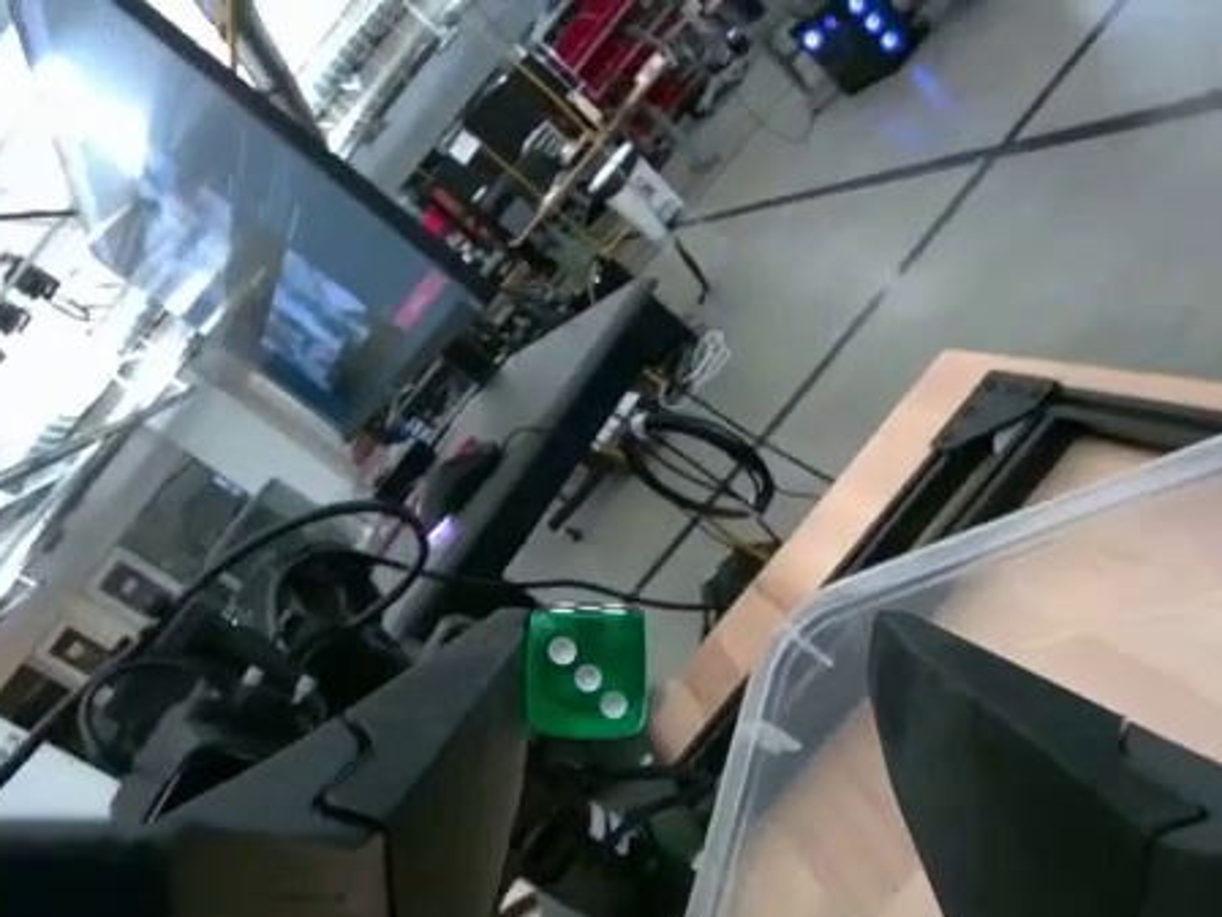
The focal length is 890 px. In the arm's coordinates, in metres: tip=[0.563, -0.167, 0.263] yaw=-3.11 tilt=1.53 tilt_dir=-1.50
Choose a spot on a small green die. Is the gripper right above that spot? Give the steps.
Small green die: at (586, 676)
Where the gripper would land: (703, 643)
Offset right in the picture ~ -0.011 m
Offset up in the picture ~ -0.005 m
Picture right, in the arm's axes = (cos(yaw), sin(yaw)) = (cos(-3.11), sin(-3.11)) = (-1.000, -0.032)
Picture up, in the arm's axes = (-sin(yaw), cos(yaw)) = (0.032, -1.000)
Move = offset right * picture right + offset up * picture up = -0.011 * (-1.000, -0.032) + (-0.005) * (0.032, -1.000) = (0.011, 0.005) m
Goal = tip + move = (0.563, -0.167) + (0.011, 0.005) = (0.574, -0.162) m
Length of the move = sqrt(0.011**2 + 0.005**2) = 0.012 m
Lined up (within 0.02 m)? 0.012 < 0.02, so yes
